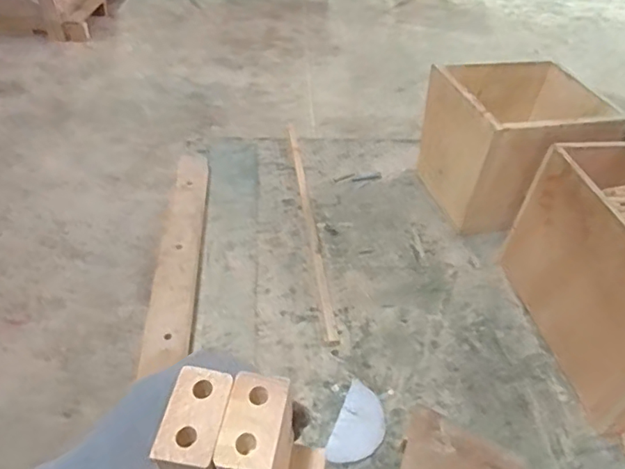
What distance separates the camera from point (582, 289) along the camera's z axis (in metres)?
0.699

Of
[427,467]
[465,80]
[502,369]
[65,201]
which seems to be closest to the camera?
[427,467]

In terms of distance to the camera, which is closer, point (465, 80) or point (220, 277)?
point (220, 277)

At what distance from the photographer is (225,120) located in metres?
2.641

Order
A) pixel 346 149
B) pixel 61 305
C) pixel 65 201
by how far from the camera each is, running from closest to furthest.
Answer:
1. pixel 346 149
2. pixel 61 305
3. pixel 65 201

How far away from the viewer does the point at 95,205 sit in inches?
83.94

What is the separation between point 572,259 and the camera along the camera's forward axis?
2.331 feet

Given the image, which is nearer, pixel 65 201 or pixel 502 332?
pixel 502 332

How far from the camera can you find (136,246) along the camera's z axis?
193.2cm

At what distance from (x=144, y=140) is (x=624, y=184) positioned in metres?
2.148

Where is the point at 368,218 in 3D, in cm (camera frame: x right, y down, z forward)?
(10.5, -2.9, 95.0)

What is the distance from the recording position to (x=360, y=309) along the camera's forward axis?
2.593ft

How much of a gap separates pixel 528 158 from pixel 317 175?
1.307 feet

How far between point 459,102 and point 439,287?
12.56 inches

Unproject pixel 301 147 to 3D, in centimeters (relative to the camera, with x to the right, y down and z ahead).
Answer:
(-2.5, -18.7, 109.6)

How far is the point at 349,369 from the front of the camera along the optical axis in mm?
704

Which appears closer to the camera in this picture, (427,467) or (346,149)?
(427,467)

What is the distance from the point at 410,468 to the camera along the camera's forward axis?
0.579m

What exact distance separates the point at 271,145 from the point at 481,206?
46.9 centimetres

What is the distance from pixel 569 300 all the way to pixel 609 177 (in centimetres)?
21.9

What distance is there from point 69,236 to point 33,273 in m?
0.256

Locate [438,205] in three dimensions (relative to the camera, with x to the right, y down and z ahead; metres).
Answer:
(0.249, -0.057, 1.008)

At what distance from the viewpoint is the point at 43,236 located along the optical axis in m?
2.027
